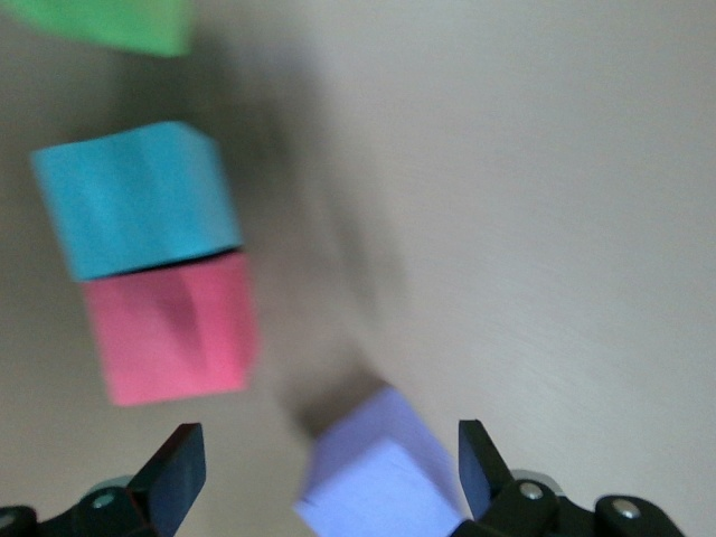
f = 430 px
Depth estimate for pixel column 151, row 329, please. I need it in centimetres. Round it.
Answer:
About 19 centimetres.
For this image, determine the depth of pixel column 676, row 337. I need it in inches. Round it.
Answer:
About 10 inches.
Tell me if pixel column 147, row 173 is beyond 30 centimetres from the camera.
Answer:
No.
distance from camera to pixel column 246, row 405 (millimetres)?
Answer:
About 266 millimetres.
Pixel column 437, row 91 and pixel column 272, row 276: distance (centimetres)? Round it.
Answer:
About 14 centimetres.
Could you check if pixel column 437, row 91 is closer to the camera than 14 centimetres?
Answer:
No.
